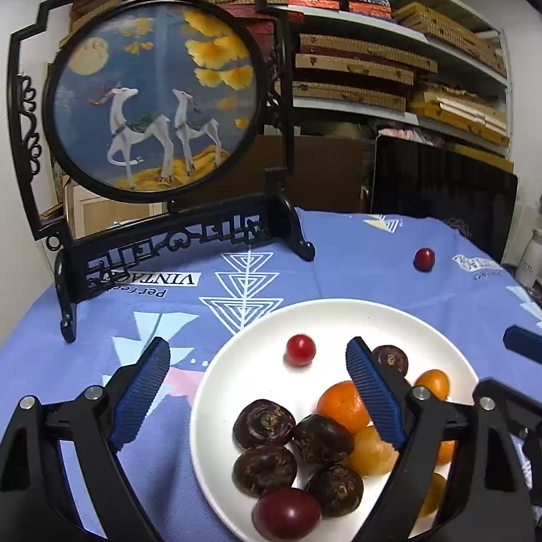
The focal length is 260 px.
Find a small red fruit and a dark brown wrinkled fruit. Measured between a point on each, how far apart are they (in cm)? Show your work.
Small red fruit: pixel (301, 350), depth ≈ 21.7 cm
Dark brown wrinkled fruit: pixel (264, 422), depth ≈ 16.2 cm
Gap in the image plane ≈ 5.2 cm
Depth gap = 21.7 - 16.2 = 5.5 cm
Total distance = √(gap in the image plane² + depth gap²) = √(5.2² + 5.5²) = 7.6 cm
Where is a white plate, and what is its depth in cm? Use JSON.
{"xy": [247, 371], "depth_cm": 21.5}
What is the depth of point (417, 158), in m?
0.873
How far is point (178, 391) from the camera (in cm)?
21.2
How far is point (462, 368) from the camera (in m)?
0.178
